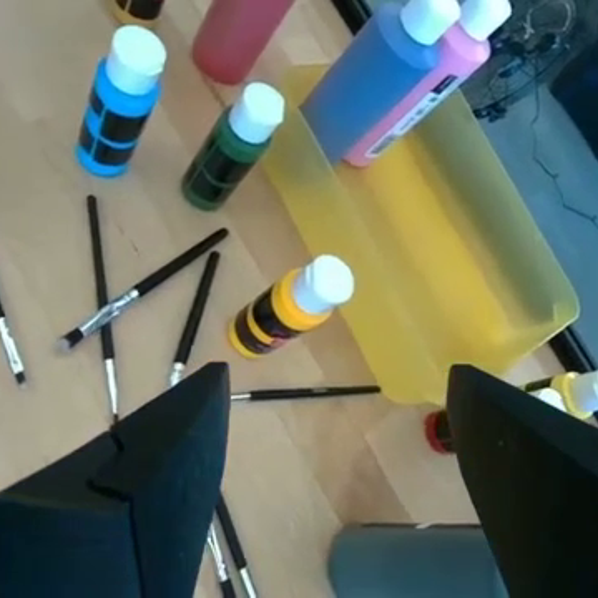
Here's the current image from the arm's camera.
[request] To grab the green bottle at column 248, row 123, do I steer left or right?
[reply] left
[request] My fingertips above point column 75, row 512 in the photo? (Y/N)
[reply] Y
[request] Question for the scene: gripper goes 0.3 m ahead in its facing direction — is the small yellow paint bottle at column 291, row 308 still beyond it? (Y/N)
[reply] N
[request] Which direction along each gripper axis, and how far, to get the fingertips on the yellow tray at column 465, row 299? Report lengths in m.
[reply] 0.139 m to the right; 0.115 m down; 0.348 m forward
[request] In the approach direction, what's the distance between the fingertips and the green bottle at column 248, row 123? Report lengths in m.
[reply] 0.220 m
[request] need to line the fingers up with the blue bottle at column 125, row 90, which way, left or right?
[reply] left
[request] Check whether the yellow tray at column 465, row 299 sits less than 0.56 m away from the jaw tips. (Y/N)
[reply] Y
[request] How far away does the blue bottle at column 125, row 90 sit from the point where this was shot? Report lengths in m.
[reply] 0.281 m
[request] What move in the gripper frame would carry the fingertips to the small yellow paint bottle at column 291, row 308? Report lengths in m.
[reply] 0.013 m to the left; 0.053 m down; 0.174 m forward
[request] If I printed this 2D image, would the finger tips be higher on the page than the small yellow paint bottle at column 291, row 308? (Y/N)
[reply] N
